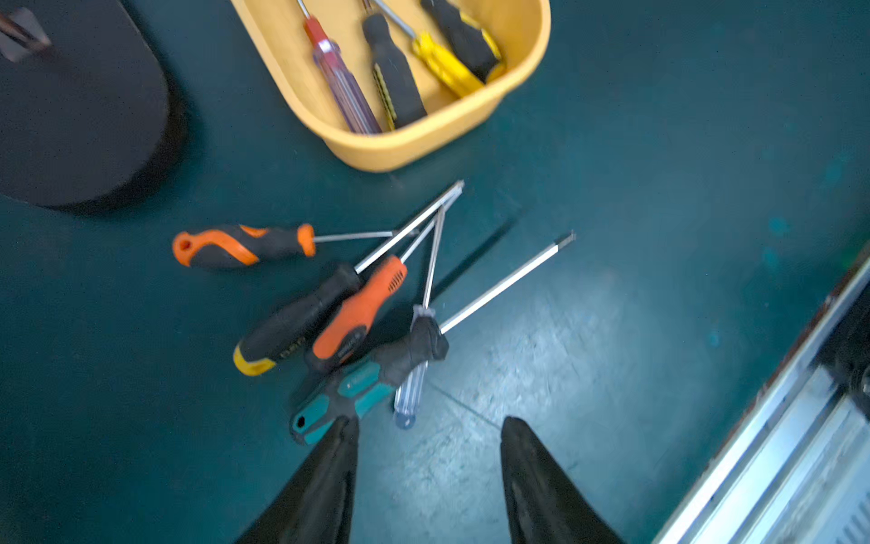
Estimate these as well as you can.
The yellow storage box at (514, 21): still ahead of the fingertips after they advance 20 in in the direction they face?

no

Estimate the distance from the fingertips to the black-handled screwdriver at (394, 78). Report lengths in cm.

About 20.2 cm from the black-handled screwdriver at (394, 78).

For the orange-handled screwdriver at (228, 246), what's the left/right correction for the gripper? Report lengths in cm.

About 12.4 cm left, I think.

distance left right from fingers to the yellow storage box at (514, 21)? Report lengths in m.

That's 0.054 m right.

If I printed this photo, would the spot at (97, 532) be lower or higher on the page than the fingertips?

In the photo, the spot at (97, 532) appears lower than the fingertips.

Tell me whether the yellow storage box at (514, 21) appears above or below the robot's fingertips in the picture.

In the picture, the yellow storage box at (514, 21) is above the robot's fingertips.

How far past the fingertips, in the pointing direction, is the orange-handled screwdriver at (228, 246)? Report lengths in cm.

10.8 cm along the approach axis.

